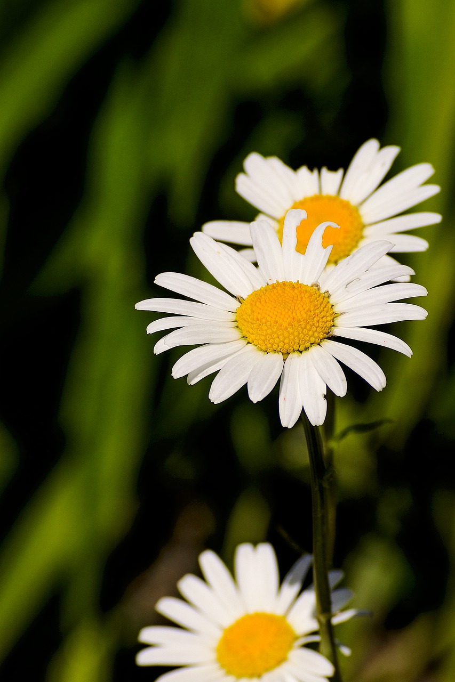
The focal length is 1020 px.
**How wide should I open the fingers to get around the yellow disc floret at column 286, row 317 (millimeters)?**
17 mm.

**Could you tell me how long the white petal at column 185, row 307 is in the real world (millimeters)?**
17 mm.

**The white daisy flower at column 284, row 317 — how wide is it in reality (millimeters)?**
48 mm.

